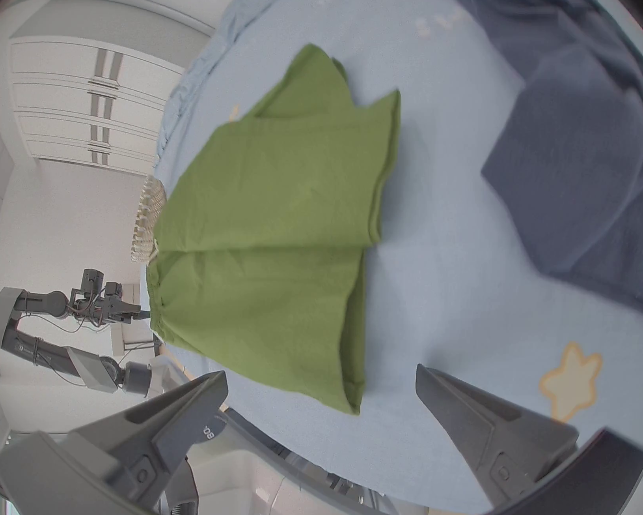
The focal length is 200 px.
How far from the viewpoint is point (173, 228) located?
266mm

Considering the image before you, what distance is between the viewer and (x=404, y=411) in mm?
91

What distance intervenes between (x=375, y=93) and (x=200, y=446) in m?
0.39

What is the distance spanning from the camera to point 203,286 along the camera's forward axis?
0.820 feet

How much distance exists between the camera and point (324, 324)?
10.1cm

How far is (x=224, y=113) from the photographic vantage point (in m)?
0.31

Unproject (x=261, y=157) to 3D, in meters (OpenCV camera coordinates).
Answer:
(-0.054, -0.091, 0.171)

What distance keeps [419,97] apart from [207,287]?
0.937 feet

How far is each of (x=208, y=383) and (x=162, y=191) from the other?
624 millimetres

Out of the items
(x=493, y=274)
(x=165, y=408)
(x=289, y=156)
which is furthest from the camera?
(x=289, y=156)

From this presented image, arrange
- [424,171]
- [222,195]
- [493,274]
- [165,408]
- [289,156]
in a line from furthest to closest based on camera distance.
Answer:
[222,195], [289,156], [424,171], [493,274], [165,408]

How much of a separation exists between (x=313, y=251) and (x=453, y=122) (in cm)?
11.5

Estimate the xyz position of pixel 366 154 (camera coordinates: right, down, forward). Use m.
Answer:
(0.023, -0.053, 0.098)

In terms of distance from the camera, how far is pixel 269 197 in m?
0.16

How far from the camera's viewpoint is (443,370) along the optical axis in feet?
0.27

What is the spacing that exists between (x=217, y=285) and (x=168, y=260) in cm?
18.7

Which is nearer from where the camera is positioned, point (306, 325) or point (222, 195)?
point (306, 325)

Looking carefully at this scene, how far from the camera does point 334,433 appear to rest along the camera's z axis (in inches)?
4.50

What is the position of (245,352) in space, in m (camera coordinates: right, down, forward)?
(-0.053, 0.066, 0.128)

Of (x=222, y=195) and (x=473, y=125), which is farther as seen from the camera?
(x=222, y=195)

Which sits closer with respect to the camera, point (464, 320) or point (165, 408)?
point (165, 408)

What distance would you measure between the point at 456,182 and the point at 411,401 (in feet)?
0.38

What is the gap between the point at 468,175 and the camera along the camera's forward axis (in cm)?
8.6
